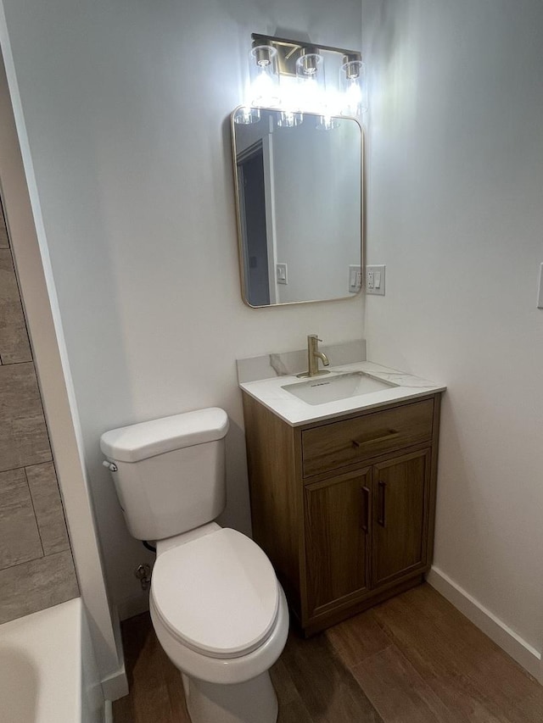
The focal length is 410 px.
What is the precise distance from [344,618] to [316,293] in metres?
1.33

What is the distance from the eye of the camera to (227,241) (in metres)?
1.60

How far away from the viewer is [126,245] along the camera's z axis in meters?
1.45

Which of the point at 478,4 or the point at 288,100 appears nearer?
the point at 478,4

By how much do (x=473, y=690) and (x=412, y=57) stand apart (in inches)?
84.6

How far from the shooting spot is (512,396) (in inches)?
51.6

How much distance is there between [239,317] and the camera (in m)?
1.68

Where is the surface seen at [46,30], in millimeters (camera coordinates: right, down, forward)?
(-675, -995, 1238)

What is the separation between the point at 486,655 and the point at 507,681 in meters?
0.10

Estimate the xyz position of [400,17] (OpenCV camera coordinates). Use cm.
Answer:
(46, -123, 147)

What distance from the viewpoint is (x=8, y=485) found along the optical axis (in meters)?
1.13

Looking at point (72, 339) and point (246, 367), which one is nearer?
point (72, 339)

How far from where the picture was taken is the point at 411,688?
4.46ft

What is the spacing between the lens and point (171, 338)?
1578 millimetres

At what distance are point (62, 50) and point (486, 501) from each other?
2028 millimetres

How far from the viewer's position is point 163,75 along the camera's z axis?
1.39 metres

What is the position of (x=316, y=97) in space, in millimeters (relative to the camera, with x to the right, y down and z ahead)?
(178, -1041, 1624)

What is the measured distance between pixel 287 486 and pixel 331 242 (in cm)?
103

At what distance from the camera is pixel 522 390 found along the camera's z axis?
1.28m

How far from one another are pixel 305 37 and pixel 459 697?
2.37 meters
